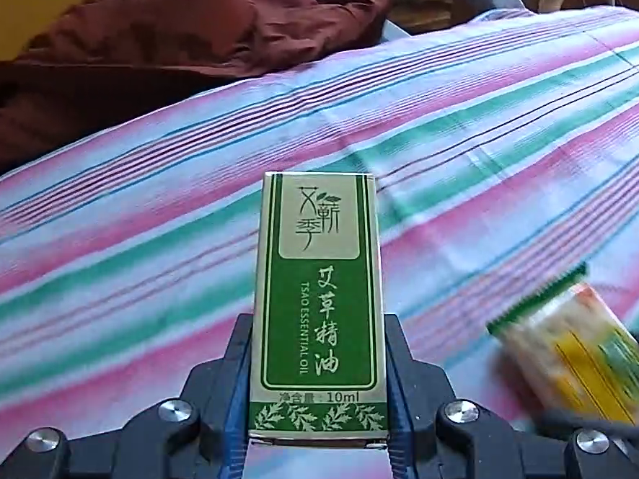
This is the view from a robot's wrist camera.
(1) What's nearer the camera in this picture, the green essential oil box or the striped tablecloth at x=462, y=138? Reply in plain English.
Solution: It looks like the green essential oil box is nearer.
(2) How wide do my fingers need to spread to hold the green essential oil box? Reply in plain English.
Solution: Close to 2.9 cm.
